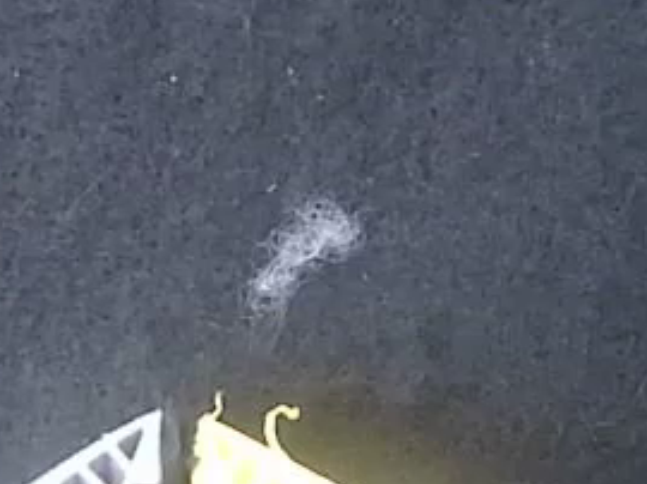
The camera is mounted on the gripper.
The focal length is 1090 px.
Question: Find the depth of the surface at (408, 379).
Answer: 151 millimeters

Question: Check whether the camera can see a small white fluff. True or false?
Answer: true

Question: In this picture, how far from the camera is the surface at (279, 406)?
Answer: 150 millimeters

